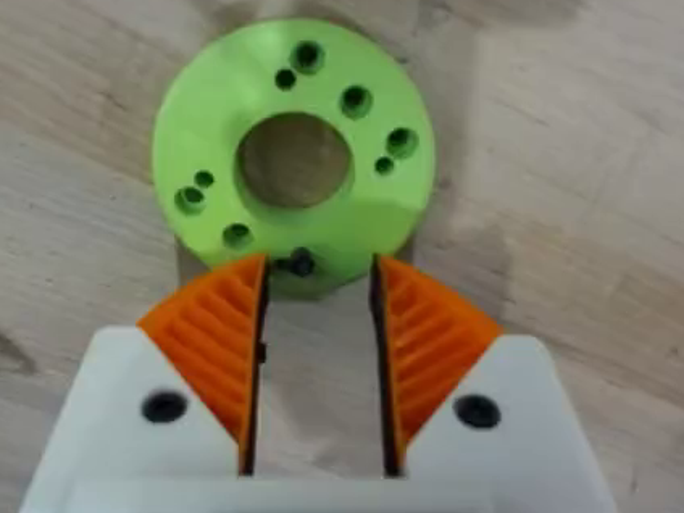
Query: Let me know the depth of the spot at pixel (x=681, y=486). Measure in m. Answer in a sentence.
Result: The spot at pixel (x=681, y=486) appears at a camera distance of 0.285 m.
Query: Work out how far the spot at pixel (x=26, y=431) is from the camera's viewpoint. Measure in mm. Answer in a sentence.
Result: The spot at pixel (x=26, y=431) lies at roughly 245 mm from the camera.
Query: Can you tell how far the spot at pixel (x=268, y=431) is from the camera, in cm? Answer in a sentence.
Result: The spot at pixel (x=268, y=431) lies at roughly 25.5 cm from the camera.
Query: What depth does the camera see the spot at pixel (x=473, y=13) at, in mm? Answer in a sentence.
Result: Looking through the camera, the spot at pixel (x=473, y=13) is about 191 mm away.
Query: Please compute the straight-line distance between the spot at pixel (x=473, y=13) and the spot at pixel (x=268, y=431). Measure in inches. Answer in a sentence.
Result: The Euclidean distance from the spot at pixel (x=473, y=13) to the spot at pixel (x=268, y=431) measures 7.2 in.
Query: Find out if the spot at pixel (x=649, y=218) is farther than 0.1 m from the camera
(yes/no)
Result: yes
